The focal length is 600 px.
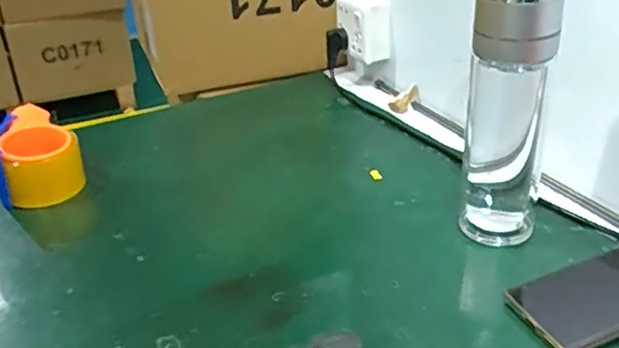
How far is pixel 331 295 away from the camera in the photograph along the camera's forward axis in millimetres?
537

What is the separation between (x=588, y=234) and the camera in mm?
580

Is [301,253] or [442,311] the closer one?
[442,311]

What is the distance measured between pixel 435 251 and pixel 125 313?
0.29 m

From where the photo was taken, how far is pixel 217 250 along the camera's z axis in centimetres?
59.5

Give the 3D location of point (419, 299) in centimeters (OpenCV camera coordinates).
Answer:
(9.4, 10.8, 52.1)

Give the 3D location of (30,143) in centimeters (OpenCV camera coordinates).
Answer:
(-31.5, -3.4, 66.8)

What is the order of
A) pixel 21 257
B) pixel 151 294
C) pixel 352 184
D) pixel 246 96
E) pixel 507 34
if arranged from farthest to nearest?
pixel 246 96
pixel 352 184
pixel 21 257
pixel 151 294
pixel 507 34

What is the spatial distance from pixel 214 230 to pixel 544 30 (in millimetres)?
361

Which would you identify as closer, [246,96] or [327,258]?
[327,258]

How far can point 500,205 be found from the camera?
1.921 feet

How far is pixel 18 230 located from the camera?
2.119 ft

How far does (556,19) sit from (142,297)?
42.2cm

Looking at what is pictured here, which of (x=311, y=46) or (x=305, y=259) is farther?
(x=311, y=46)

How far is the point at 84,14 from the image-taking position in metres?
2.22

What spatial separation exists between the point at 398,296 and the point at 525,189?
16.1 centimetres

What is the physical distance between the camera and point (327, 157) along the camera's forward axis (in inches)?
29.68

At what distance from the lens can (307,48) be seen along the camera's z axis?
0.97 m

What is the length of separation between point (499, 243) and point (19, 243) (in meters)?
0.49

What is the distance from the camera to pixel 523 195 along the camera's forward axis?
0.57 meters

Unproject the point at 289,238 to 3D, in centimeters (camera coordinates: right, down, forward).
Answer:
(-2.1, 6.5, 61.5)

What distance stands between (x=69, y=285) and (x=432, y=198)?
1.219ft

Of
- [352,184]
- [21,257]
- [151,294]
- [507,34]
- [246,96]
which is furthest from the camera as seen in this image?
[246,96]
